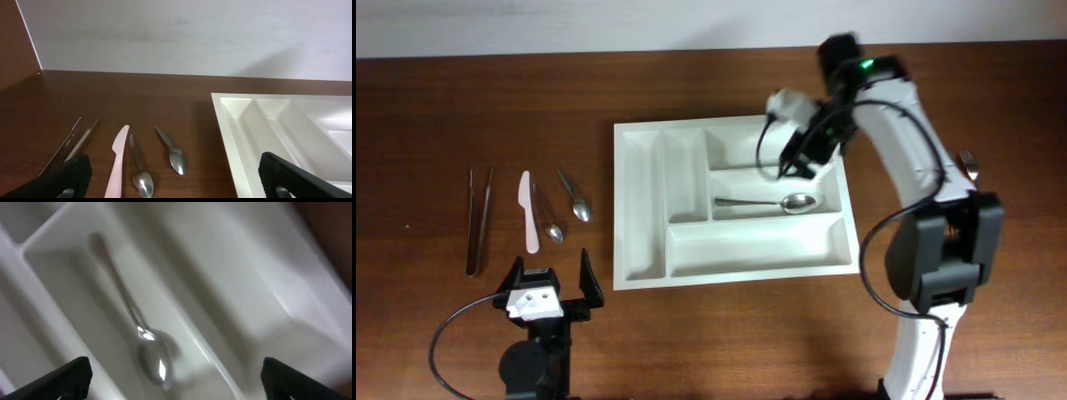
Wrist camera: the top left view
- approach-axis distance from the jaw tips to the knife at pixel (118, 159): 6.1 inches
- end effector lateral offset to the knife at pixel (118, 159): 3.9 inches to the left
